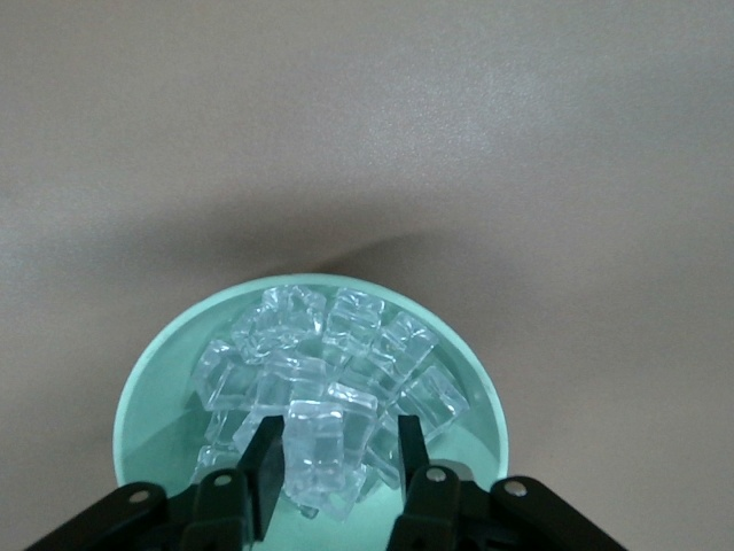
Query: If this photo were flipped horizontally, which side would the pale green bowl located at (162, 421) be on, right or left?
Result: right
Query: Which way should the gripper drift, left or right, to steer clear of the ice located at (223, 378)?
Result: right
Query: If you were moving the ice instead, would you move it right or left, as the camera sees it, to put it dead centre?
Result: right
